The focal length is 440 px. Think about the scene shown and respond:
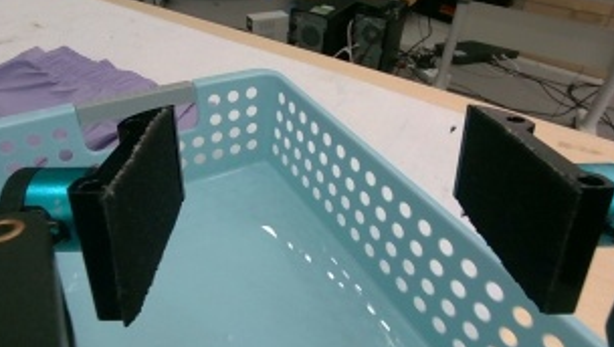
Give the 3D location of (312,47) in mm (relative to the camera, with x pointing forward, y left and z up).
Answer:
(1718, -19, 498)

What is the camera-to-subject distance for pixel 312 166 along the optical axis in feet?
1.026

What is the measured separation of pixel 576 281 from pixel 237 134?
282 mm

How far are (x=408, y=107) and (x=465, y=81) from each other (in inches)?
66.24

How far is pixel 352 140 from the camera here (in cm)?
26.7

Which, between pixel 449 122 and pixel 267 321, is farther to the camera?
pixel 449 122

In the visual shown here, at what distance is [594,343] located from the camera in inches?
6.67

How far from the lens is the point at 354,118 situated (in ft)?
1.470

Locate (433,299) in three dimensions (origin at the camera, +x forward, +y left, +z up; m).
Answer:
(0.240, -0.067, -0.067)

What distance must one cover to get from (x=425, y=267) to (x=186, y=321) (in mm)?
139

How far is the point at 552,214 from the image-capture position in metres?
0.082

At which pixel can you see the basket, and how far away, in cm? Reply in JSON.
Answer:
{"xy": [342, 190], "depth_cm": 28.8}

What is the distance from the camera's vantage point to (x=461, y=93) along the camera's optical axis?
6.258 ft

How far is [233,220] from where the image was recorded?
318mm

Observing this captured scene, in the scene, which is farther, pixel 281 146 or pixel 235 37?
pixel 235 37

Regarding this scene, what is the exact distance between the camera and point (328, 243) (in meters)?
0.308

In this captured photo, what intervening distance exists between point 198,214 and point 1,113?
0.235 m
